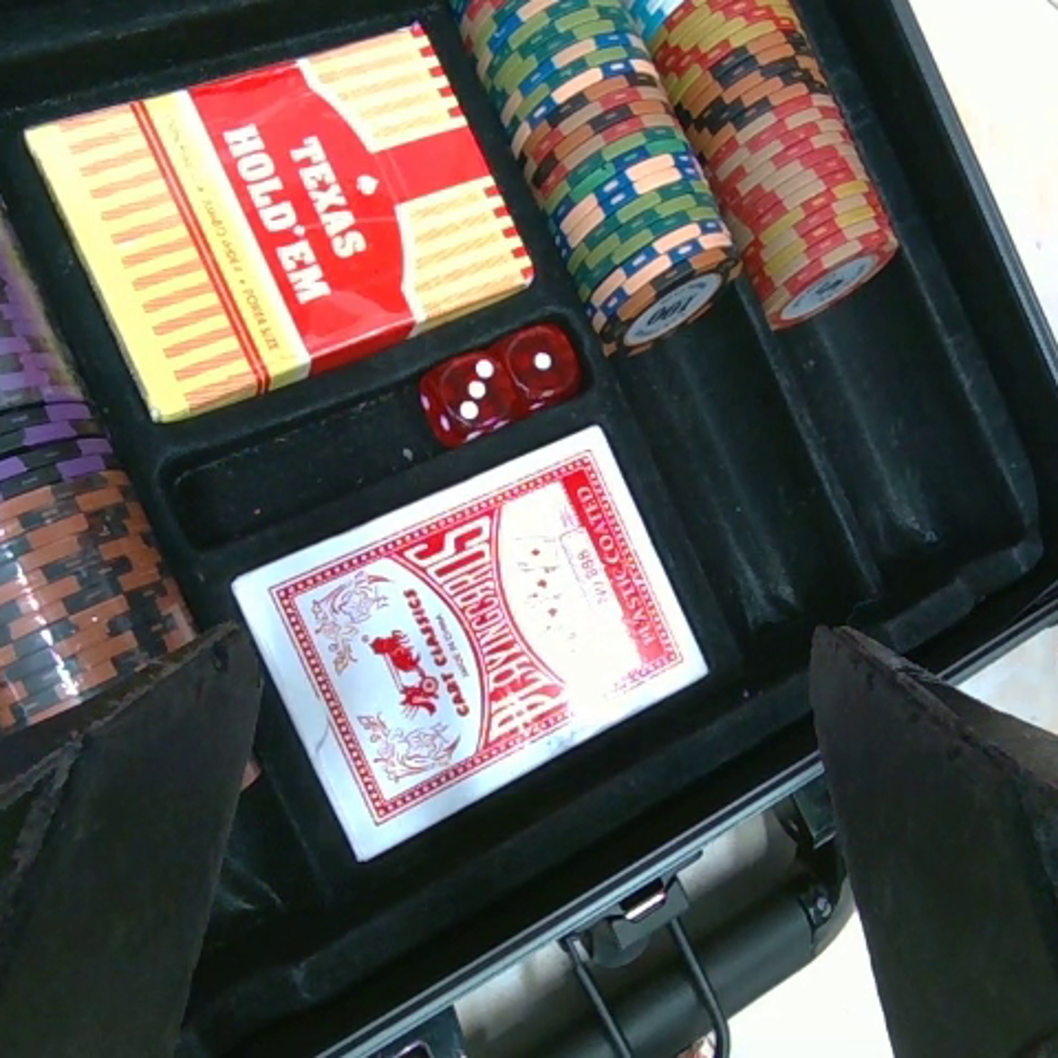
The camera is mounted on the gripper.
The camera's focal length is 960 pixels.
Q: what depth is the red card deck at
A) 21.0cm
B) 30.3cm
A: A
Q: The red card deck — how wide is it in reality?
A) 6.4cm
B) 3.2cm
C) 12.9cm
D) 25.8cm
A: A
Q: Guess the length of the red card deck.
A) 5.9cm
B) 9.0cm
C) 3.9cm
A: B
